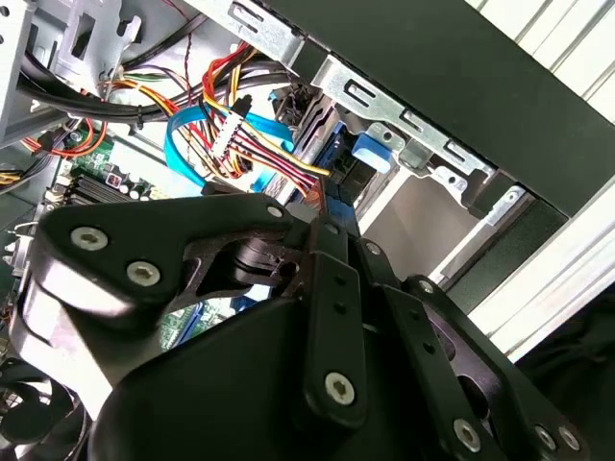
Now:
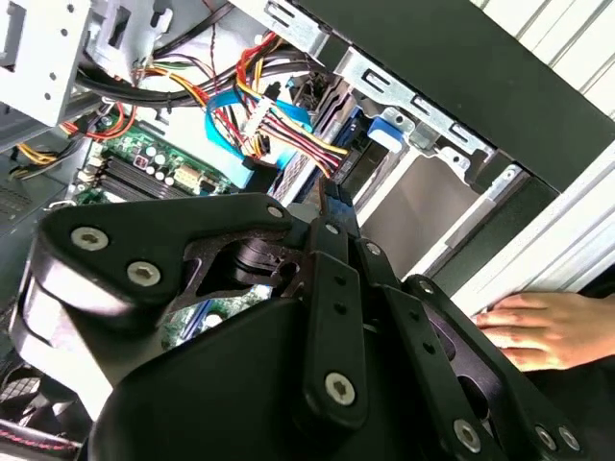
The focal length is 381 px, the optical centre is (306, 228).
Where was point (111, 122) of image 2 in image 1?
[81, 138]
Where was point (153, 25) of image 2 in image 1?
[120, 34]
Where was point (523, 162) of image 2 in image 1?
[526, 183]
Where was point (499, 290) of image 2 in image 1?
[497, 310]
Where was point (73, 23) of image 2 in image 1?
[9, 27]
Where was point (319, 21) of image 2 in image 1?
[293, 26]
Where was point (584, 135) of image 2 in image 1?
[596, 153]
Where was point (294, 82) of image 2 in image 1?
[276, 94]
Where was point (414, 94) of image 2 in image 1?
[403, 108]
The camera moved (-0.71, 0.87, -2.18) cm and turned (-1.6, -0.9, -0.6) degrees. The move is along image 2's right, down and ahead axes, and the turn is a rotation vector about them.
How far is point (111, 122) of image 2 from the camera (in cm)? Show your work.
Match in image 1: (81, 138)
Lens distortion: small
Without the rotation = (81, 138) rotated by (1.6, 0.9, 0.6) degrees = (88, 125)
Parallax in x = 88 - 111 = -23 px
Pixels from centre = 88 - 306 = -218 px
Depth = (focal length * move right - pixels from centre * move ahead) / parallax = (381 * (-0.71) - (-218) * (-2.18)) / (-23) = (-270.51 - 475.24) / (-23) = -745.75 / (-23) = 32.4 cm
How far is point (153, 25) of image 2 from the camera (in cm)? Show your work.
Match in image 1: (120, 34)
Lens distortion: small
Without the rotation = (120, 34) rotated by (1.6, 0.9, 0.6) degrees = (127, 20)
Parallax in x = 127 - 153 = -26 px
Pixels from centre = 127 - 306 = -179 px
Depth = (focal length * move right - pixels from centre * move ahead) / parallax = (381 * (-0.71) - (-179) * (-2.18)) / (-26) = (-270.51 - 390.22) / (-26) = -660.73 / (-26) = 25.4 cm
